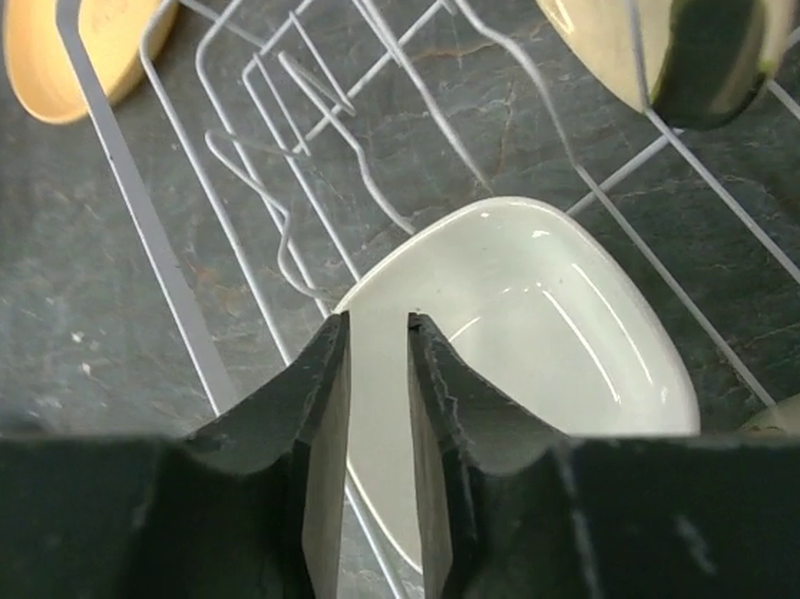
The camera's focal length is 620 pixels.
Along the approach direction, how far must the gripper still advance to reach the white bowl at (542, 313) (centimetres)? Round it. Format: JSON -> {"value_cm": 4}
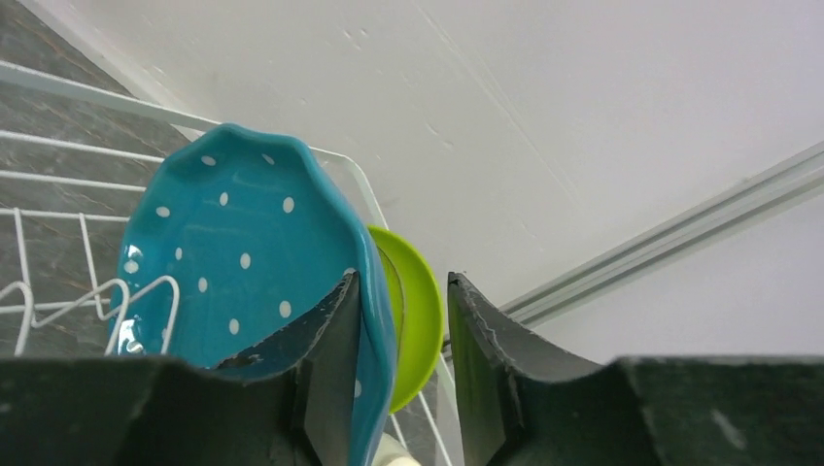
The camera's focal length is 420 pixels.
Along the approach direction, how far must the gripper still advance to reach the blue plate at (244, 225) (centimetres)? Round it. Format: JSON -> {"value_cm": 5}
